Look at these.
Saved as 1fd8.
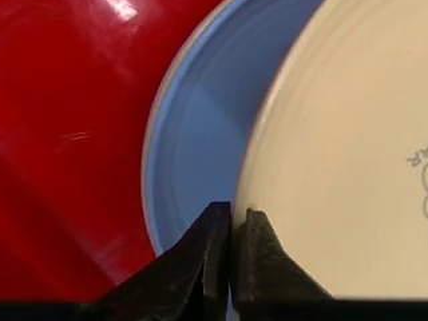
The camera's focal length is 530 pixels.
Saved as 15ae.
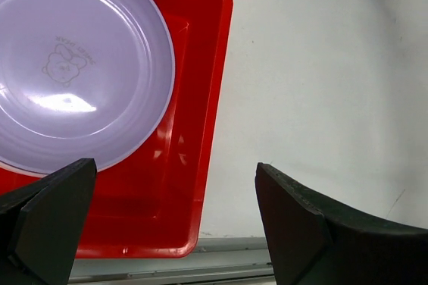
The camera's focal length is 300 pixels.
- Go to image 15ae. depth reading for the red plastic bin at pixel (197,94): 334 mm
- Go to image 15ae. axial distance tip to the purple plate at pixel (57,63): 142 mm
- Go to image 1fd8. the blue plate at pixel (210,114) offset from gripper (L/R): Left by 15 mm
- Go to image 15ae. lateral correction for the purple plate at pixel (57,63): Left by 113 mm
